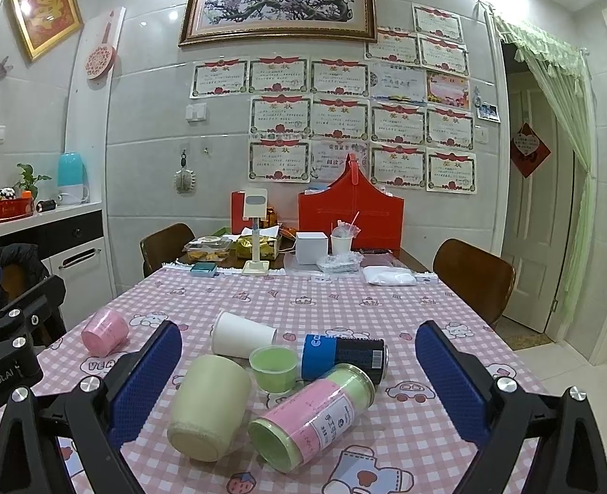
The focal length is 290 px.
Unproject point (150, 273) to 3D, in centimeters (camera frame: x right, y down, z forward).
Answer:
(-46.3, 8.1, 79.8)

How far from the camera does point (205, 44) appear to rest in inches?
44.42

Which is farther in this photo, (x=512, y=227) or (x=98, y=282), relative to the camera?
(x=512, y=227)

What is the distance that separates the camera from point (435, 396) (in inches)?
13.16

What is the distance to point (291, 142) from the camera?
1.24 metres

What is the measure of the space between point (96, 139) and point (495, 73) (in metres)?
2.19

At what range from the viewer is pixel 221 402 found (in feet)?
0.82

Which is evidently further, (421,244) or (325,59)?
(421,244)

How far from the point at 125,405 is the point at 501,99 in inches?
68.34

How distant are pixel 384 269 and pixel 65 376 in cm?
76.7

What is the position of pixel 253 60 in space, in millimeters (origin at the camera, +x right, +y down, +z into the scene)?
(-232, -865, 1152)

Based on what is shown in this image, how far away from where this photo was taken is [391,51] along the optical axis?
44.00 inches

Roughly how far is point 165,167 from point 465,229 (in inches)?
59.65

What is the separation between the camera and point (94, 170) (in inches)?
49.65

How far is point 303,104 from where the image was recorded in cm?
120.0

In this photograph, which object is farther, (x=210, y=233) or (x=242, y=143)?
(x=210, y=233)

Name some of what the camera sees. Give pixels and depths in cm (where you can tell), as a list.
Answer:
- blue can (343, 356): 35.5 cm
- phone stand (257, 235): 83.1 cm
- pink cup (104, 334): 36.6 cm
- pink checked tablecloth (417, 443): 25.8 cm
- red bag (347, 215)
- cream cup (209, 406): 24.0 cm

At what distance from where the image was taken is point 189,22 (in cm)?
107.9
